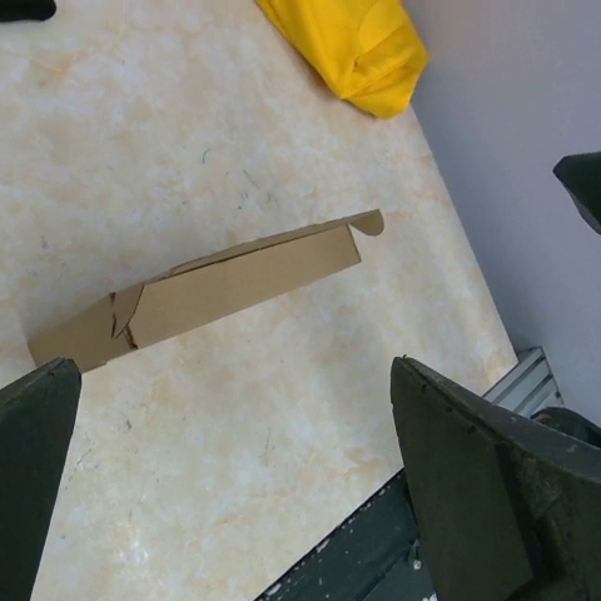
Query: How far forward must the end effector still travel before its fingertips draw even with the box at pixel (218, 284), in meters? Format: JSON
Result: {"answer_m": 0.120}
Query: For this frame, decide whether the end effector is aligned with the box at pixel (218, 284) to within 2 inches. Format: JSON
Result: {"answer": false}
